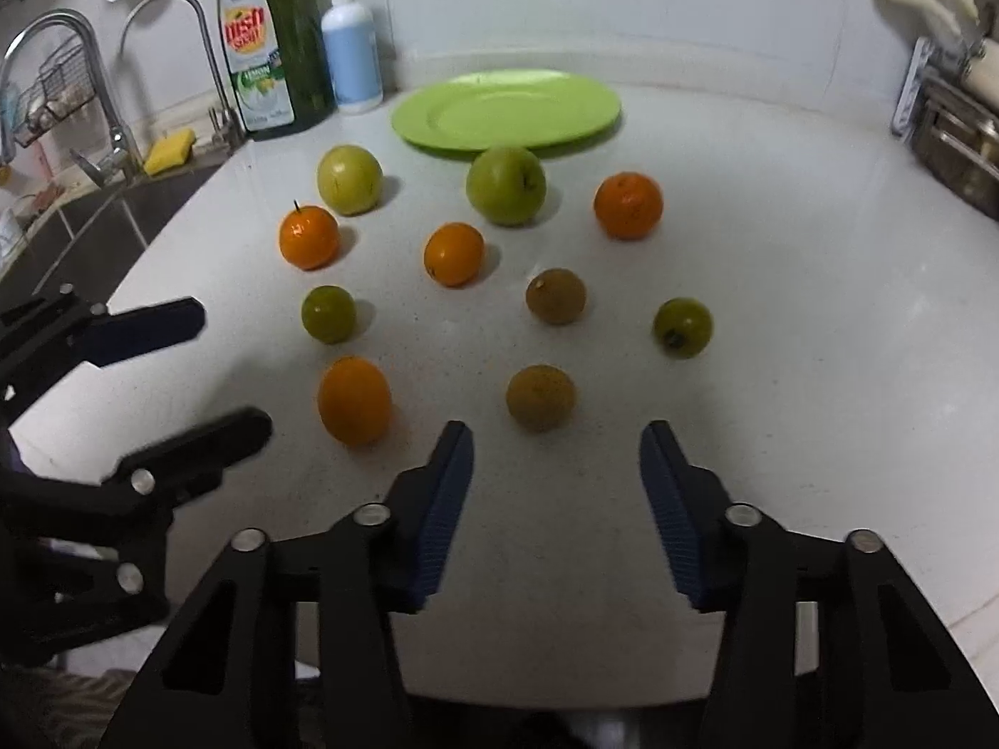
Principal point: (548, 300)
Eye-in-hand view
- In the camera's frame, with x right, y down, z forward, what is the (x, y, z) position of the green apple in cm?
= (-2.9, -7.4, 24.6)
